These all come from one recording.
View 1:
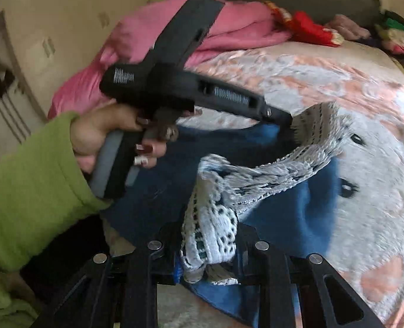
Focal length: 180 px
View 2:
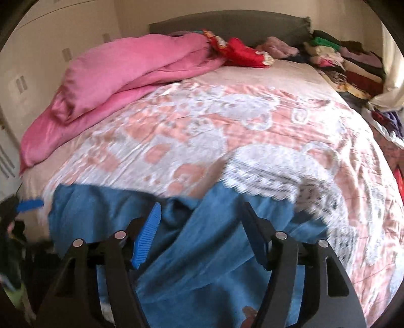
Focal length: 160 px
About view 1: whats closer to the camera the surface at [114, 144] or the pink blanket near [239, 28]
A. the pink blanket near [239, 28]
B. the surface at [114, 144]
B
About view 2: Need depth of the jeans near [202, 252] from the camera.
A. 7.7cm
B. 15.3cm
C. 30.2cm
B
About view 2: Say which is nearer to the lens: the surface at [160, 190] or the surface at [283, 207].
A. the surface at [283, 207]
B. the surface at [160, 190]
A
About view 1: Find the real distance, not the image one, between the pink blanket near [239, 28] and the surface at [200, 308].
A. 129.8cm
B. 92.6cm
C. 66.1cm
B
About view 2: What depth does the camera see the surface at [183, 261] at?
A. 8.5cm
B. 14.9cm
B
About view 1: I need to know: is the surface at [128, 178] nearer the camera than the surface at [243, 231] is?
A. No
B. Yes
A
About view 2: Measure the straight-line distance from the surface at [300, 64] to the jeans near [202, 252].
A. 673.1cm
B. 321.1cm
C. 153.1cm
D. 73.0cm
C
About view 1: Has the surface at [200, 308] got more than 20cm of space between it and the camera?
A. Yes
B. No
B
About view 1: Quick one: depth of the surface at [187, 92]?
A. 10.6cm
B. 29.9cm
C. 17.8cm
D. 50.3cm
A
